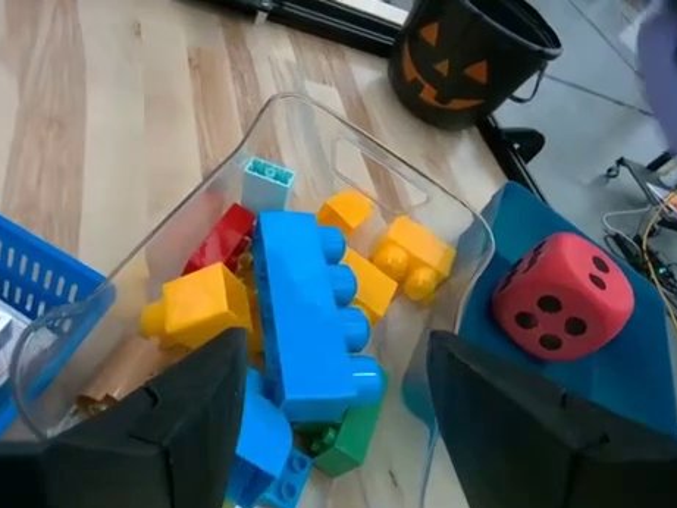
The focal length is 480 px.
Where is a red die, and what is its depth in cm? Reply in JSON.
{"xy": [561, 298], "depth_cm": 37.4}
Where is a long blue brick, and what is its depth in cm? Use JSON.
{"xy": [307, 311], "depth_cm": 26.5}
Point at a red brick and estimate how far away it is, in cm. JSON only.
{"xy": [218, 238], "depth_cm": 30.0}
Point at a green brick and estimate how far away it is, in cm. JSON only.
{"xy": [341, 439], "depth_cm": 26.2}
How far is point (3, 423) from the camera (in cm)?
18.6
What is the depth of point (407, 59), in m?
0.564
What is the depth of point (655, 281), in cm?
268.4
